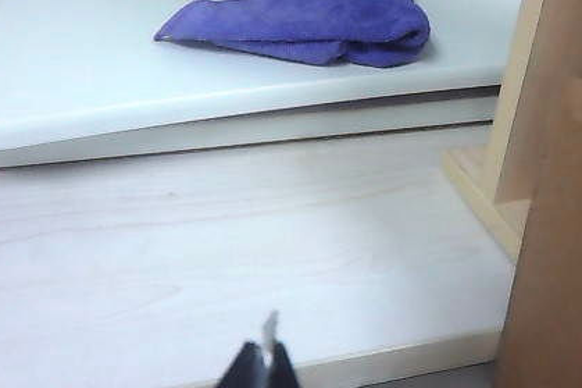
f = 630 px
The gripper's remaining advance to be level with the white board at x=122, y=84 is twenty-six centimetres.
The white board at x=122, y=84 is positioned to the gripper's left.
